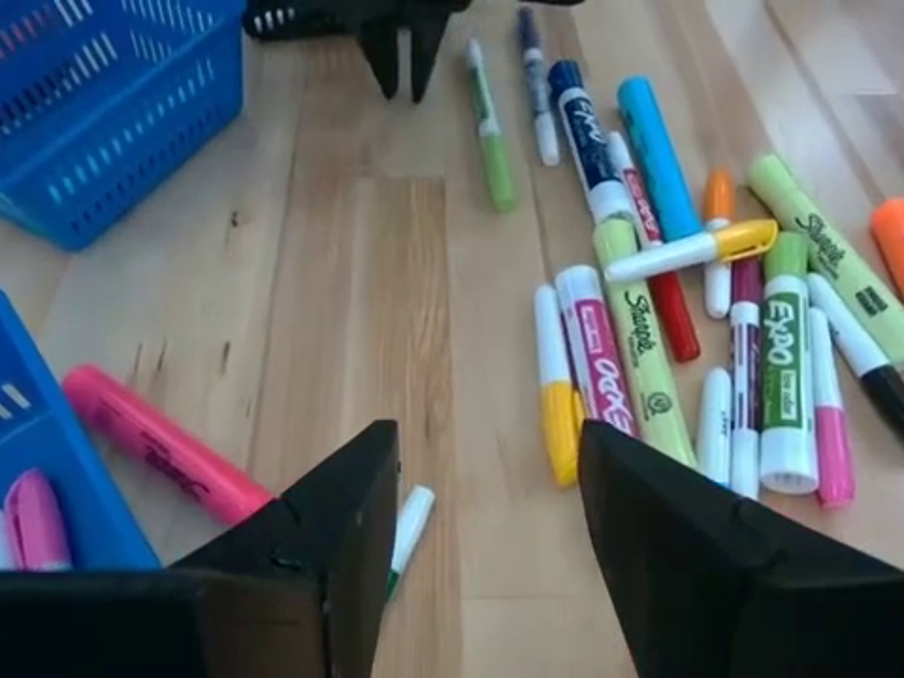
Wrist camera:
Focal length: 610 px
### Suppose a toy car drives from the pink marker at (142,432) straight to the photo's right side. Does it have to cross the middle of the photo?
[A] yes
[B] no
[A]

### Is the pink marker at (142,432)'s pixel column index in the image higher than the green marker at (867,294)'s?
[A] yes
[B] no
[B]

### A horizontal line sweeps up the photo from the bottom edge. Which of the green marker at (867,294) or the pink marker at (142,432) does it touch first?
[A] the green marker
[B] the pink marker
[B]

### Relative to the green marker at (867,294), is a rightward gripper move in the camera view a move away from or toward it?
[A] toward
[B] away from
[A]

